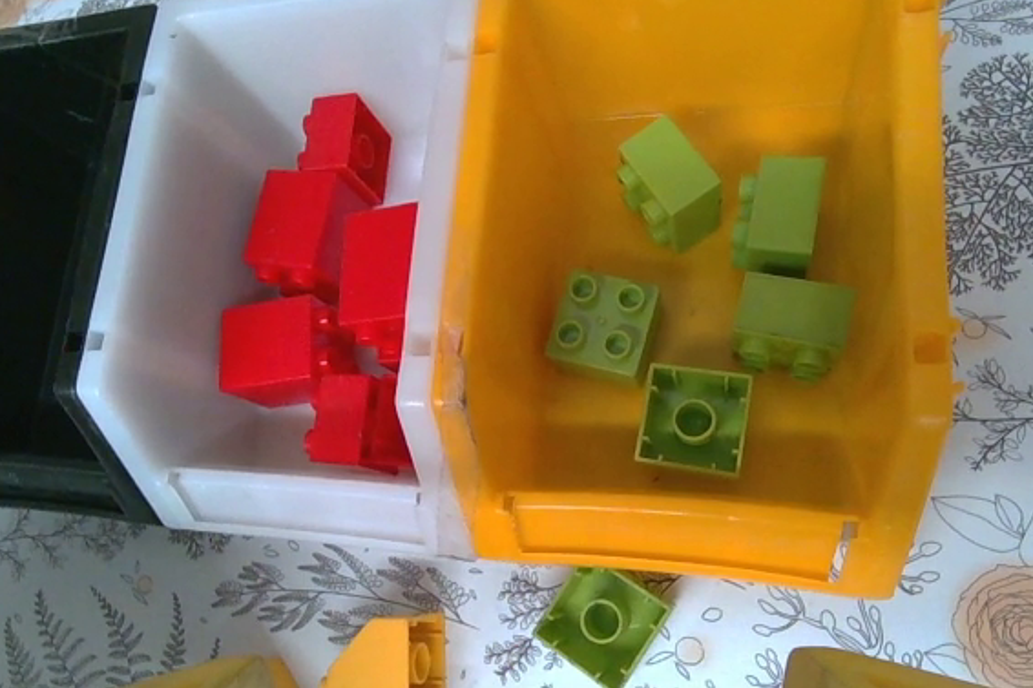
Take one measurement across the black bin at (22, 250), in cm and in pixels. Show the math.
Real size ~ 18.0 cm
Edges: (43, 26), (44, 508)
Size in the image = sqrt((44 - 43)**2 + (508 - 26)**2) = 482 px
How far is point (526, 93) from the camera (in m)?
0.220
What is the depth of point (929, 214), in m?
0.161
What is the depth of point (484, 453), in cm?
19.7
